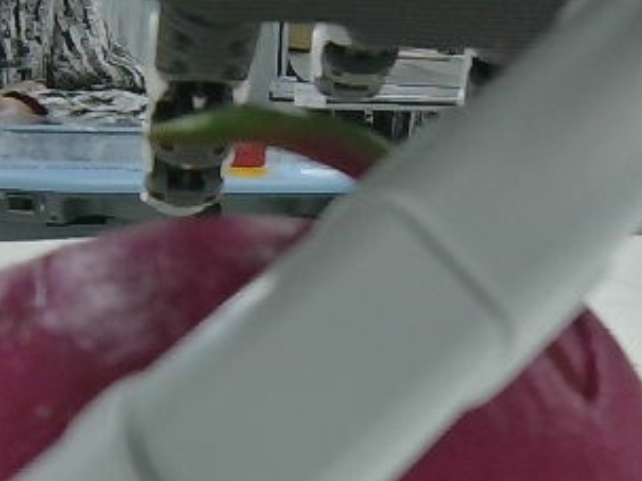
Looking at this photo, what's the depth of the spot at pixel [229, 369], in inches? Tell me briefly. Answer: Around 3 in.
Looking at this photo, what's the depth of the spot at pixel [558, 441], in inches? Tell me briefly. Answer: Around 4 in.
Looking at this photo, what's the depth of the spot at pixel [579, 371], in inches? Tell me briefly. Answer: Around 4 in.
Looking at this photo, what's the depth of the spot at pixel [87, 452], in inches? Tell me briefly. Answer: Around 3 in.
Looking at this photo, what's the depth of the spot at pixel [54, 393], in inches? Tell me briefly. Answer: Around 4 in.
